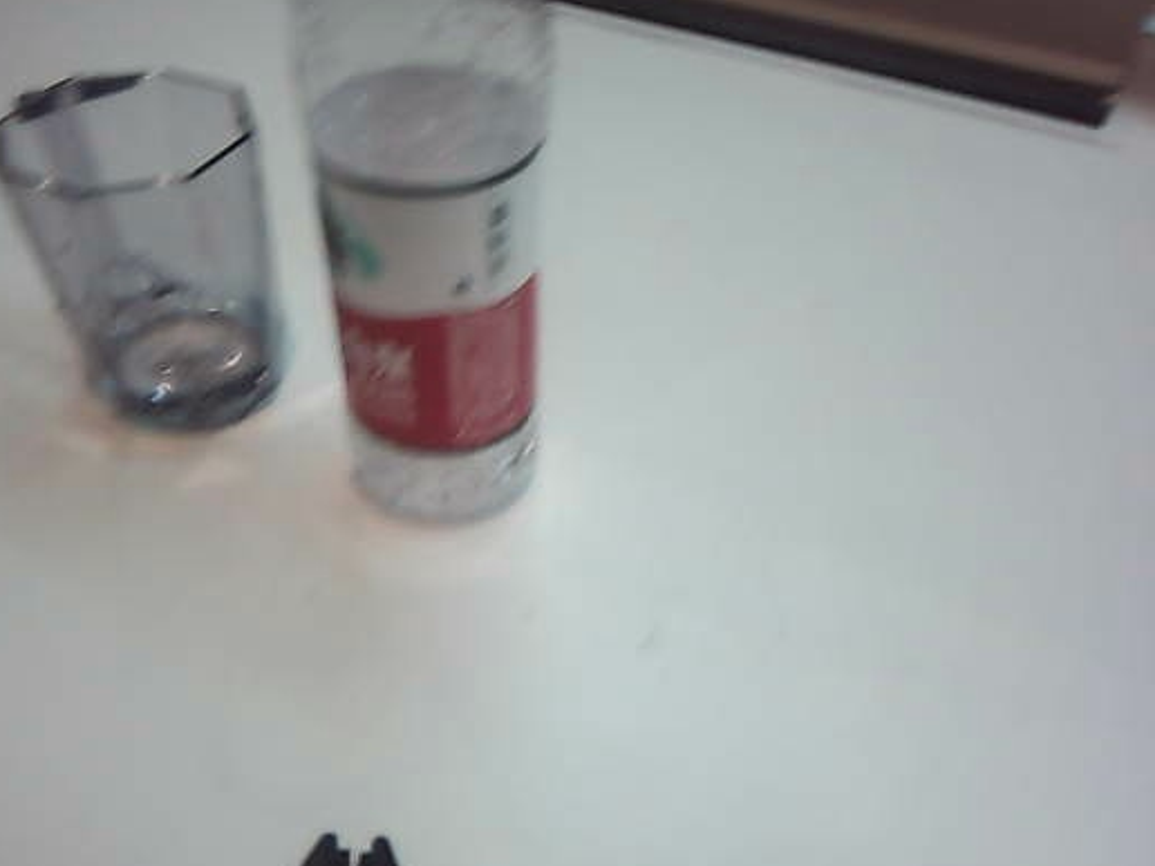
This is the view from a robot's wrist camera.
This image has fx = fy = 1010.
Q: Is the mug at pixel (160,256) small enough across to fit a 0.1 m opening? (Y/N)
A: Y
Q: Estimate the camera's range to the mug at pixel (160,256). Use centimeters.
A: 30.6 cm
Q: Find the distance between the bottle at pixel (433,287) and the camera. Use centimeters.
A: 25.7 cm
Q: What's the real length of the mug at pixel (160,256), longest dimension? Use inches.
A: 4.6 in
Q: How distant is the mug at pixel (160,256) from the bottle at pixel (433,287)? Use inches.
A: 3.9 in
